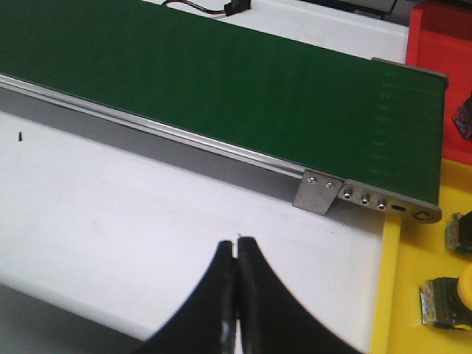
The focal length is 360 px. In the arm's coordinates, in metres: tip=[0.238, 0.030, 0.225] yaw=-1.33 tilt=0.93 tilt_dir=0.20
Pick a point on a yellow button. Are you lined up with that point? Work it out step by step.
Yellow button: pixel (464, 285)
Going straight down, the gripper lands at: (230, 352)
Error right in the image ≈ 0.163 m
Error up in the image ≈ 0.032 m
Image right, in the arm's axes = (cos(yaw), sin(yaw)) = (cos(-1.33), sin(-1.33)) = (0.238, -0.971)
Image up, in the arm's axes = (-sin(yaw), cos(yaw)) = (0.971, 0.238)
Move = error right · image right + error up · image up = 0.163 · (0.238, -0.971) + 0.032 · (0.971, 0.238) = (0.070, -0.151) m
New position = tip + move = (0.238, 0.030) + (0.070, -0.151) = (0.308, -0.121) m
Length of the move = √(0.070² + (-0.151)²) = 0.166 m
Lined up (within 0.02 m)? 0.166 ≥ 0.02, so no
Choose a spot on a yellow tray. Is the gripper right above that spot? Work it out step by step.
Yellow tray: pixel (415, 257)
Going straight down, the gripper lands at: (230, 352)
Error right in the image ≈ 0.174 m
Error up in the image ≈ 0.078 m
Image right, in the arm's axes = (cos(yaw), sin(yaw)) = (cos(-1.33), sin(-1.33)) = (0.238, -0.971)
Image up, in the arm's axes = (-sin(yaw), cos(yaw)) = (0.971, 0.238)
Move = error right · image right + error up · image up = 0.174 · (0.238, -0.971) + 0.078 · (0.971, 0.238) = (0.117, -0.150) m
New position = tip + move = (0.238, 0.030) + (0.117, -0.150) = (0.355, -0.120) m
Length of the move = √(0.117² + (-0.150)²) = 0.190 m
Lined up (within 0.02 m)? 0.190 ≥ 0.02, so no
